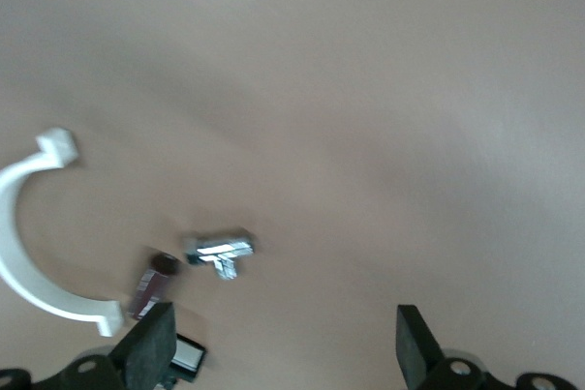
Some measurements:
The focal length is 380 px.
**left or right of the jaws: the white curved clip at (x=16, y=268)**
Left.

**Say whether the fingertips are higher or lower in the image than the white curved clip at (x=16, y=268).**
Lower.

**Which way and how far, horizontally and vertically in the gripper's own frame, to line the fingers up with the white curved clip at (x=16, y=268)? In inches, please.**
Left 10.4 in; down 1.4 in.

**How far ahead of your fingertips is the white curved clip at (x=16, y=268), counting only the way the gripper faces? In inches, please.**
About 7.2 in.

